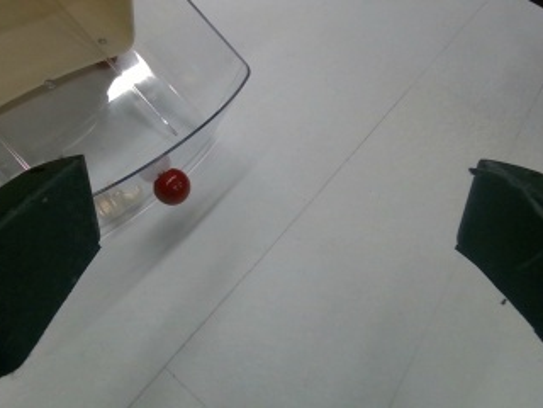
Q: What depth does the camera see pixel (x=72, y=46) at? (Unit: m)
A: 0.216 metres
Q: So how far away from us is the red knob in this picture? (Unit: m)
If it isn't there, say "absent".
A: 0.168 metres
Q: Measure the straight-line distance from pixel (x=107, y=138) to pixel (x=291, y=198). (Unit: m)
A: 0.113 metres
